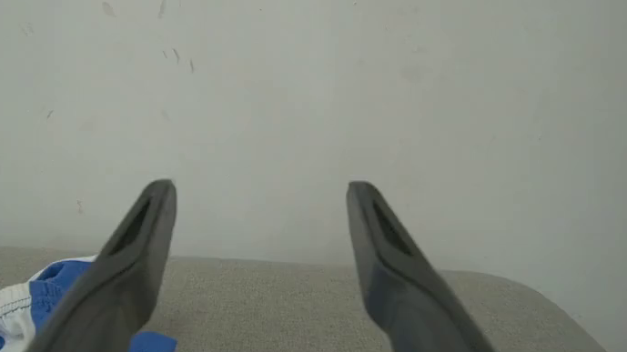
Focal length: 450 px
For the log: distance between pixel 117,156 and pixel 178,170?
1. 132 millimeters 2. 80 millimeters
2. 80 millimeters
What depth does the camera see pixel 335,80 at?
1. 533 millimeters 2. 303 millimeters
1. 533 millimeters
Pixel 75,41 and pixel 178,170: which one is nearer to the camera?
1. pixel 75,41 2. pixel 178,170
1. pixel 75,41
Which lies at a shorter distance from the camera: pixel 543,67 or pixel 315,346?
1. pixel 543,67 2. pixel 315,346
2. pixel 315,346
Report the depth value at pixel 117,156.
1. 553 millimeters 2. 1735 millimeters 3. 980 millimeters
1. 553 millimeters
